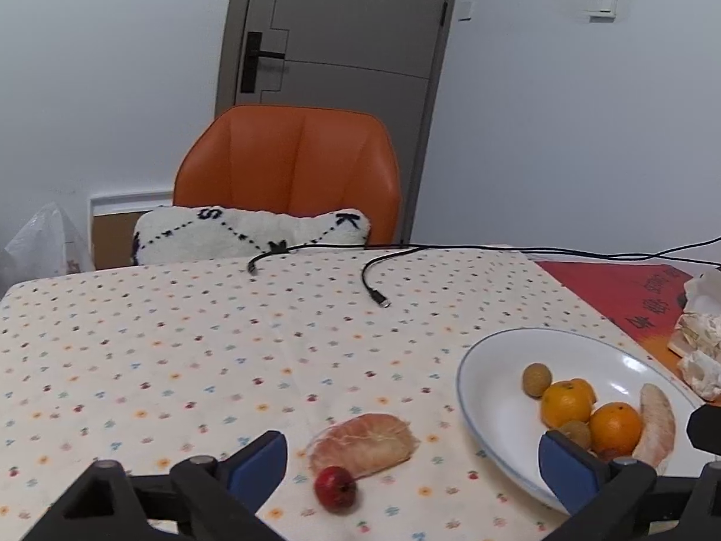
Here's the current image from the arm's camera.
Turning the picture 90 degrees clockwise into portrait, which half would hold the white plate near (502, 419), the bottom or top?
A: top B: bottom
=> B
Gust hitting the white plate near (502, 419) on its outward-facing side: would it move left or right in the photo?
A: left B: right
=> A
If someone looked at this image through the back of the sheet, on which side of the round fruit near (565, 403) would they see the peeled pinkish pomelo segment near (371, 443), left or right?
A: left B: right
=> B
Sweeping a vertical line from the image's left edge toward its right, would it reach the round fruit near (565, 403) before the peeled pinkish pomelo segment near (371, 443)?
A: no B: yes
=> A
